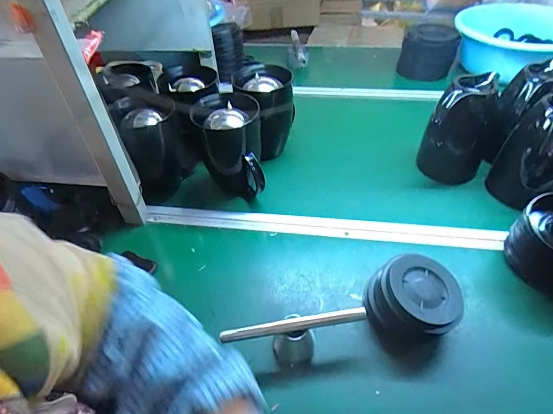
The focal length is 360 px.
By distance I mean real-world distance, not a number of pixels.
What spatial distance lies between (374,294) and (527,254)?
279 mm

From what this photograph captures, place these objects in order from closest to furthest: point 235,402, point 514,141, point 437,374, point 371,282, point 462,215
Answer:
point 235,402, point 437,374, point 371,282, point 514,141, point 462,215

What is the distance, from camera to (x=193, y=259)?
0.669 meters

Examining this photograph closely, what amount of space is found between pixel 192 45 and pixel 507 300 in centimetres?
101.8

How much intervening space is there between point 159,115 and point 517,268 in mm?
717

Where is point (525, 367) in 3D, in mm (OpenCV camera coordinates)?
(360, 232, 527)

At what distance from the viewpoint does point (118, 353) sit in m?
0.313

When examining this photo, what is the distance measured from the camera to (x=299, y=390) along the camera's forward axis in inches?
19.86

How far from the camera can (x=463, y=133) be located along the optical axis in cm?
74.2

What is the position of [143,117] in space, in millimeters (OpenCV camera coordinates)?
(-258, -175, 709)

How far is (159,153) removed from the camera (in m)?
0.734

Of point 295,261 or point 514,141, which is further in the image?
point 514,141

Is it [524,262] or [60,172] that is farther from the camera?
[60,172]

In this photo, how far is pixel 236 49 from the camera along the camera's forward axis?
1.185 metres

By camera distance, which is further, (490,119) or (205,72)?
(205,72)

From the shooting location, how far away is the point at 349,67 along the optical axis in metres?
1.314

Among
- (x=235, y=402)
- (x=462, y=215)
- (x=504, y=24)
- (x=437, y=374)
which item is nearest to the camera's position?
(x=235, y=402)

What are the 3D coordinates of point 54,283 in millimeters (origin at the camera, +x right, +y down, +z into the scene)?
(-160, 55, 262)

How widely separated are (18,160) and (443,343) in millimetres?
829

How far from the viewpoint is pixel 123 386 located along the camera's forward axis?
304mm

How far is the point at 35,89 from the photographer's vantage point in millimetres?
592

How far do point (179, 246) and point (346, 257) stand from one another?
1.025 feet

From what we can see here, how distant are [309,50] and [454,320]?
1.073m
